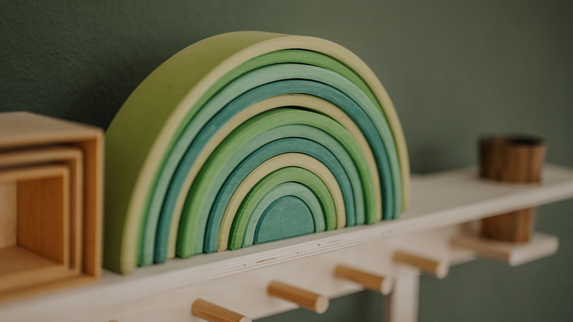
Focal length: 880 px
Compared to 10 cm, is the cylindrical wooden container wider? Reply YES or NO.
NO.
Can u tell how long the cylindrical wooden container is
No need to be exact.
12 cm.
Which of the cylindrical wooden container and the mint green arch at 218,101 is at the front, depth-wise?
The mint green arch.
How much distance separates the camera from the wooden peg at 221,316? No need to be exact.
77 cm.
